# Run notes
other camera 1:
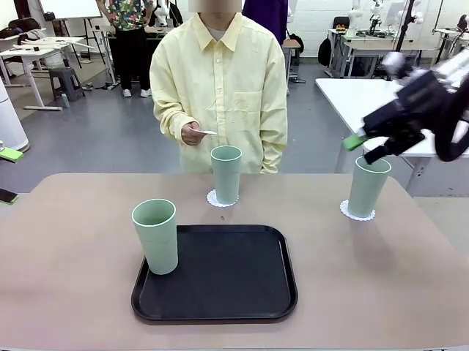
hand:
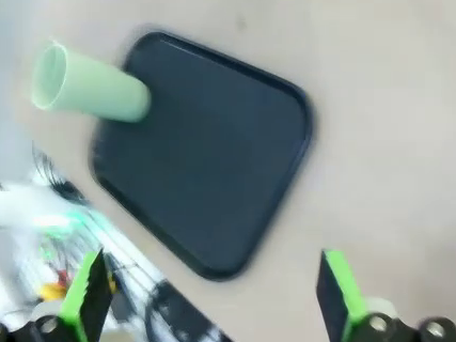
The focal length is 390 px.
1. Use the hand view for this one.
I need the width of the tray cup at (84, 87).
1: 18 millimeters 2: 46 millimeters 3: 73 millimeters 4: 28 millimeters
3
